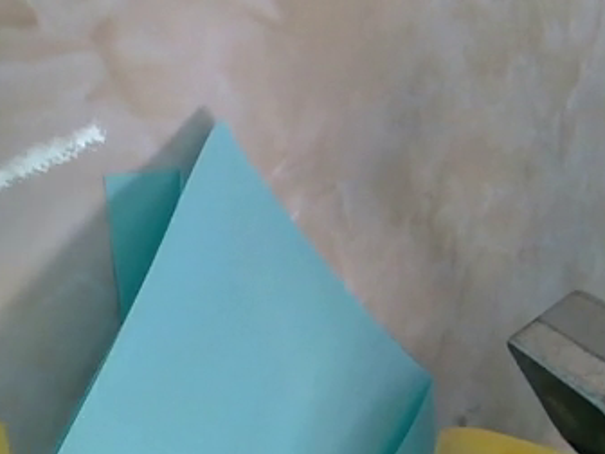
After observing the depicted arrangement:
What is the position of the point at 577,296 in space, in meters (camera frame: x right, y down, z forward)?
(0.061, 0.015, 0.166)

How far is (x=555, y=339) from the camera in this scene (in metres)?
0.158

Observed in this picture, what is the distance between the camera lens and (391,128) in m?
0.216

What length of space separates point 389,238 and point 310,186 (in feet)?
0.123

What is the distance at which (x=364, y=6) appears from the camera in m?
0.208

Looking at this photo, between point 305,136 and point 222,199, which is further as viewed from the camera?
point 305,136

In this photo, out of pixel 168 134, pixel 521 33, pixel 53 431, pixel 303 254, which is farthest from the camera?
pixel 521 33

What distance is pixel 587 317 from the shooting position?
16.0 cm

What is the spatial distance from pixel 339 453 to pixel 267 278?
5.3 cm

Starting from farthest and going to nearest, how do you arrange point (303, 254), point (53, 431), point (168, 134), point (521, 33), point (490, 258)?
point (521, 33)
point (490, 258)
point (303, 254)
point (168, 134)
point (53, 431)

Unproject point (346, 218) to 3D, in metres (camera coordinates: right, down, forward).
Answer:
(0.012, -0.002, 0.197)

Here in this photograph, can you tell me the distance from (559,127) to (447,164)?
0.091 m

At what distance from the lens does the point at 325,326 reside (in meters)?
0.189

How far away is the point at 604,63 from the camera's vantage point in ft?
1.141

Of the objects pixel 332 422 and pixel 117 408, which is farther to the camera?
pixel 332 422

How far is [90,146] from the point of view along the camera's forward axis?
5.41 inches

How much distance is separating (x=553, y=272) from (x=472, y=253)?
0.209 feet

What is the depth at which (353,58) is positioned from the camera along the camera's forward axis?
0.203 m

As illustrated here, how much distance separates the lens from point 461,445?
88 millimetres

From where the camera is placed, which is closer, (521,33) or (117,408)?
(117,408)

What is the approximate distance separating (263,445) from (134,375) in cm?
4.3

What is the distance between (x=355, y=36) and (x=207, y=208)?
7.7 cm

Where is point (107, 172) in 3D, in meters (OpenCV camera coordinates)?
(-0.040, -0.011, 0.140)
